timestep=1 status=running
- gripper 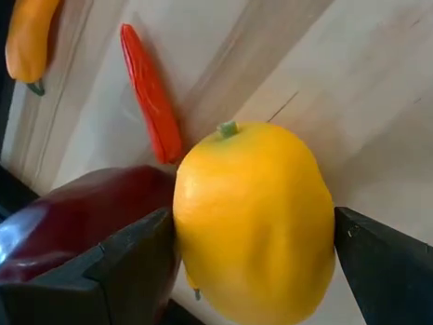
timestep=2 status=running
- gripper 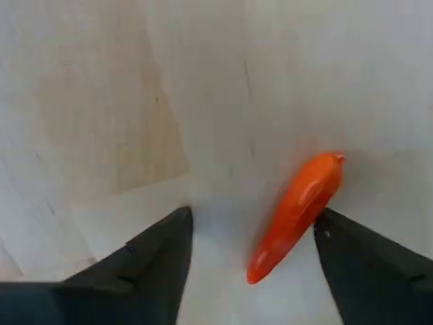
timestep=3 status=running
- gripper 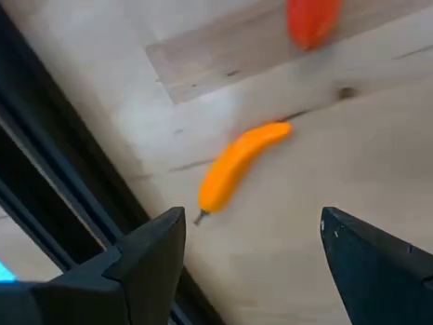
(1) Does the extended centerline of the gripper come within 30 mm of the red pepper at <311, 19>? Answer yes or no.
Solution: no
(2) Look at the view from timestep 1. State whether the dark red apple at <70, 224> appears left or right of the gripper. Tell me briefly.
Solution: Pretty sure it's left.
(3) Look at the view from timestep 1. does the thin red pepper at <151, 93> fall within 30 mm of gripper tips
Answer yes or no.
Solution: no
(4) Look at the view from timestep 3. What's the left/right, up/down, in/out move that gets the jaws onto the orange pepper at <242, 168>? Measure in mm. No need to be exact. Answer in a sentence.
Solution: You'd move 5 mm to the left, 13 mm up and 22 mm forward.
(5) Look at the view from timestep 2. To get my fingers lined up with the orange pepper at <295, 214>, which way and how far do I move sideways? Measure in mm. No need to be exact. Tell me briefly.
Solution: 12 mm to the right, more or less.
